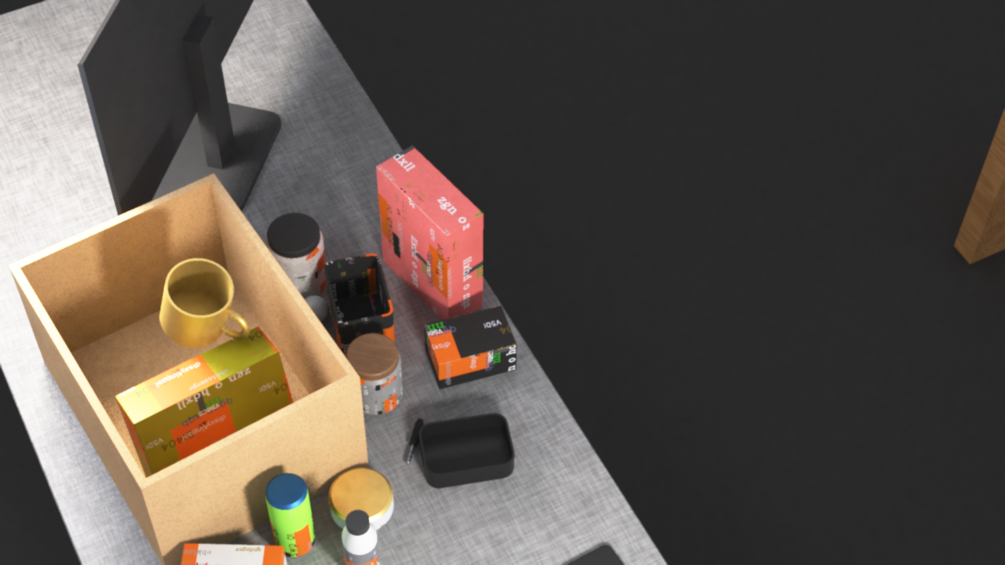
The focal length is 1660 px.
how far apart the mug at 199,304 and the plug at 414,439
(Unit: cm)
34

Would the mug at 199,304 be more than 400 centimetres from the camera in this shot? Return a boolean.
False

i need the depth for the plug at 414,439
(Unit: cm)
227

